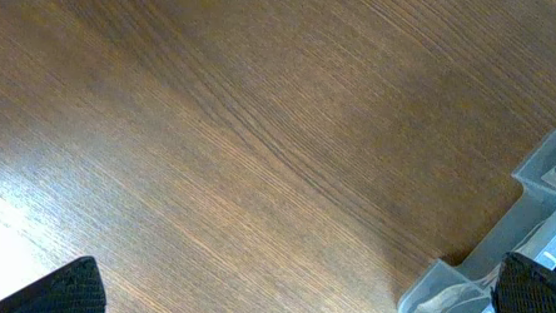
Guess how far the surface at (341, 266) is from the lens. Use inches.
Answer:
15.2 in.
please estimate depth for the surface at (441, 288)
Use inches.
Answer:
14.3 in.
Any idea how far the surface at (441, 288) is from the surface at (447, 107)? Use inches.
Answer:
6.5 in.
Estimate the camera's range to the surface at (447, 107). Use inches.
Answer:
14.3 in.
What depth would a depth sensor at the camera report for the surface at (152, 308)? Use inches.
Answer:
15.8 in.
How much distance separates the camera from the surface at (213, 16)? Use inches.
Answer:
14.5 in.
